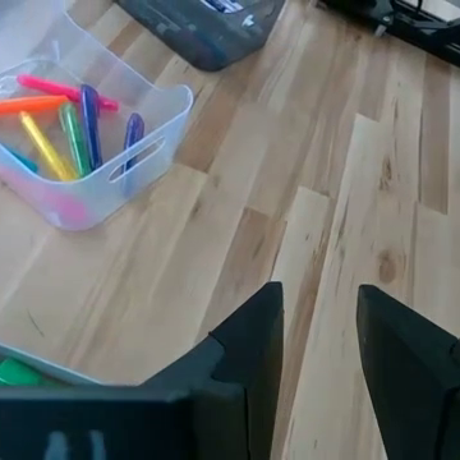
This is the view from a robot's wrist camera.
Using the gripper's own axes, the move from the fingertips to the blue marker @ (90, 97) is 0.20 m to the left, 0.04 m up and 0.30 m forward.
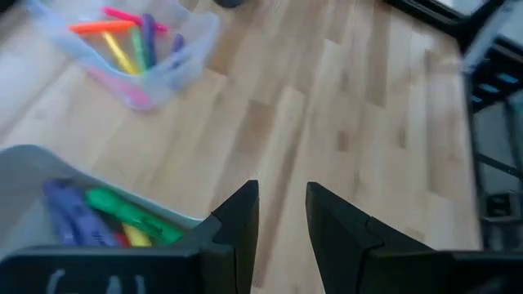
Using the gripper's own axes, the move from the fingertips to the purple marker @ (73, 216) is 0.18 m to the left, 0.08 m down and 0.11 m forward.
